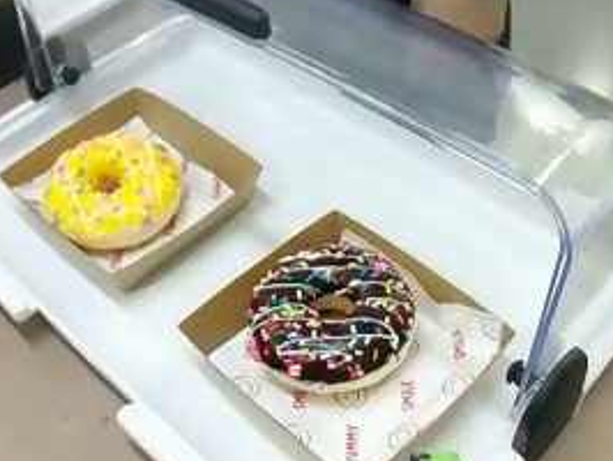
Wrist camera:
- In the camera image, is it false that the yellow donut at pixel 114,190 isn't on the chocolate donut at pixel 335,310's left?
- Yes
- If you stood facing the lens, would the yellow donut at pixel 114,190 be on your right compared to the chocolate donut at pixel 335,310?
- Yes
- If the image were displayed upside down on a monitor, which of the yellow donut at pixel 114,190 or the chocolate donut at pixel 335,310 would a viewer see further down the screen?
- The yellow donut
